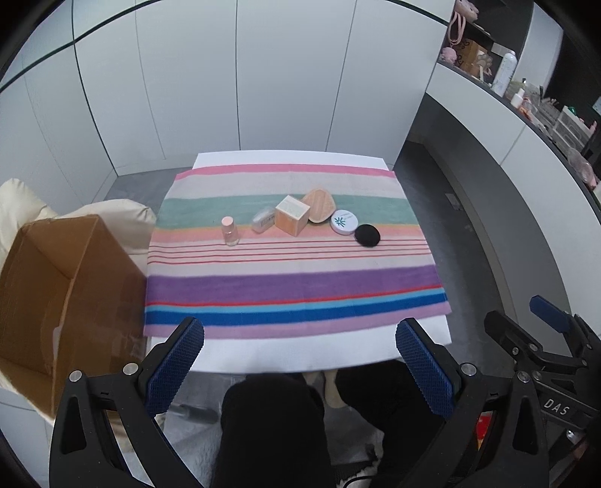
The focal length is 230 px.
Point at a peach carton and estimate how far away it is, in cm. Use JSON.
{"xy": [292, 215], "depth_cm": 40.6}
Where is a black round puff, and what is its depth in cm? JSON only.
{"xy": [367, 235], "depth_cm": 45.6}
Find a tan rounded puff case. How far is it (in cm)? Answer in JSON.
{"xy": [319, 205], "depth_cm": 44.6}
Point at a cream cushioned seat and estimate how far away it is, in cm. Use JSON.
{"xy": [113, 214], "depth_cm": 36.1}
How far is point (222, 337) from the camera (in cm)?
33.3
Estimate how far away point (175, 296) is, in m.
0.36
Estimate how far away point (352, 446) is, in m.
0.59
